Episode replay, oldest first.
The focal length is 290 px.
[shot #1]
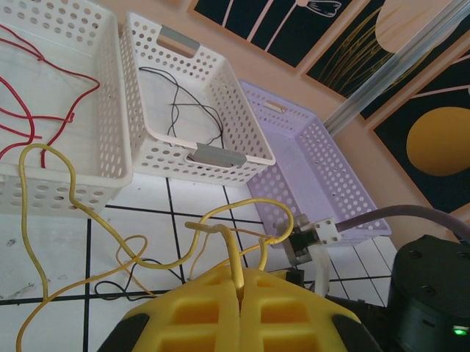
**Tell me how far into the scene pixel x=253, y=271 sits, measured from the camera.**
approx. 8.7 cm

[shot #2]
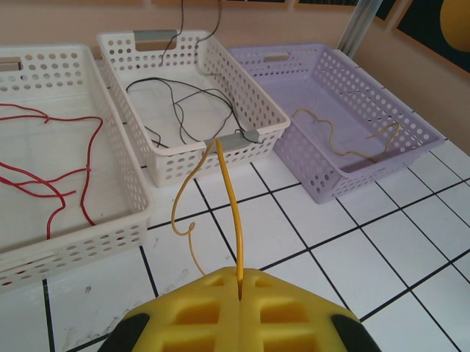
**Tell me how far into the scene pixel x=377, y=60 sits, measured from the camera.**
approx. 81.7 cm

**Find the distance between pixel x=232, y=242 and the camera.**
approx. 37.0 cm

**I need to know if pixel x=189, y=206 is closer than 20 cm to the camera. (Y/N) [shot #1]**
N

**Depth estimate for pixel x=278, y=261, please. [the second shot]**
approx. 36.6 cm

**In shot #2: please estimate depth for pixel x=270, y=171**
approx. 46.5 cm

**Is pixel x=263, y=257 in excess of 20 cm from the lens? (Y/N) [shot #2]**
Y

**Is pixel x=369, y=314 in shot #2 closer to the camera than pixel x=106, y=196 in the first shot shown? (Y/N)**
N

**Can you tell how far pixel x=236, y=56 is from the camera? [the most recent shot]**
approx. 55.0 cm

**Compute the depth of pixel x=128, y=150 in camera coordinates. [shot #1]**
approx. 28.2 cm

